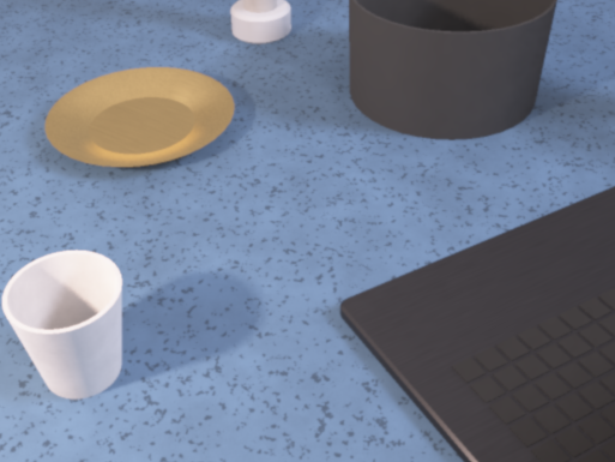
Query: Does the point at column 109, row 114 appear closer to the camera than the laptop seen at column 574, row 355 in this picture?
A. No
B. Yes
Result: A.
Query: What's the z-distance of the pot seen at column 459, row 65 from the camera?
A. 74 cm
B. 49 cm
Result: A.
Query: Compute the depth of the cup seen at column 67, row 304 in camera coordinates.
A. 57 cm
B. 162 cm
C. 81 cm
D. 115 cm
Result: A.
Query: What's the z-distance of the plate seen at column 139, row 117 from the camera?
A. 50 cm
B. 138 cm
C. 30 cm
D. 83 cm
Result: D.
